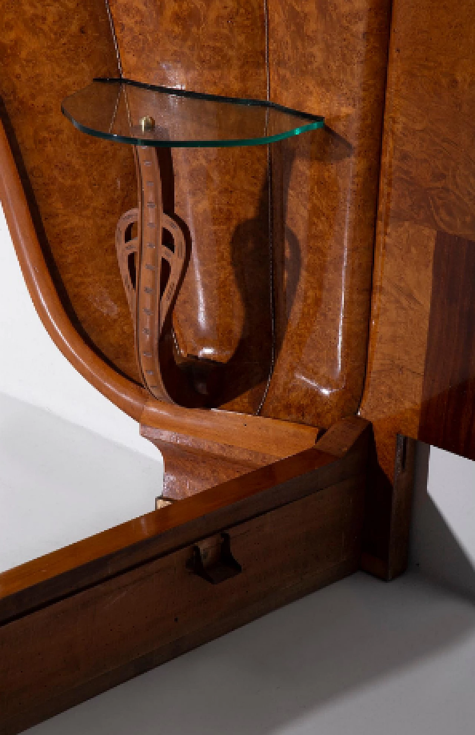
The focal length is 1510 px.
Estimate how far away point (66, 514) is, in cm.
263.5
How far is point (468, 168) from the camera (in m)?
2.166
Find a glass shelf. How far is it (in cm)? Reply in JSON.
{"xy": [180, 116], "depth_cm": 226.2}
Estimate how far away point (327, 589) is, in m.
2.392
